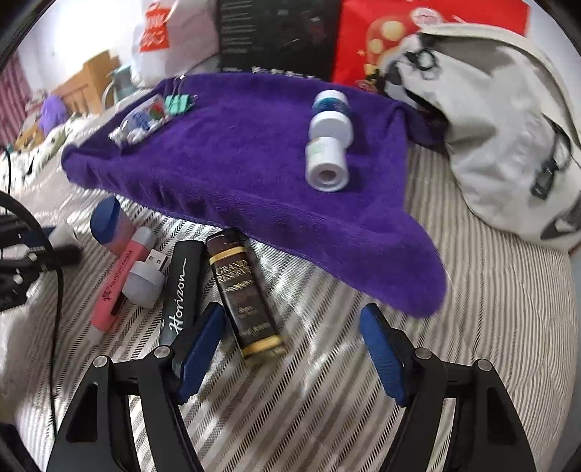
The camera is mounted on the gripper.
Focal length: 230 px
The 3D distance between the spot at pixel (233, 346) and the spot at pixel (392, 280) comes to 9 centimeters.
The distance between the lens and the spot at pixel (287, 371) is 10 centimeters.
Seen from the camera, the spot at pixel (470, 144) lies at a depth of 15 centimeters.
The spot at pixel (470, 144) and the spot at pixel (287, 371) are 23 centimeters apart.
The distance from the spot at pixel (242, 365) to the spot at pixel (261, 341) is 2 centimeters.
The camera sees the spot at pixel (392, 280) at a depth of 11 centimeters.
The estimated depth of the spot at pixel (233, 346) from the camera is 11 centimeters.
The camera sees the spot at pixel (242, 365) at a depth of 10 centimeters.
